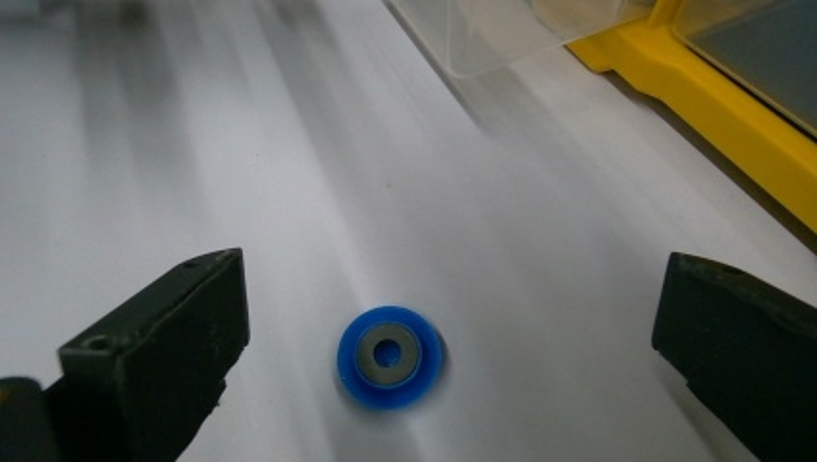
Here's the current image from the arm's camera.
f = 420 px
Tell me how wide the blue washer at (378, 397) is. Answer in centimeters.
3.0cm wide.
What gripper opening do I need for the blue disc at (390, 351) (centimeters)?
Maybe 3.0cm.
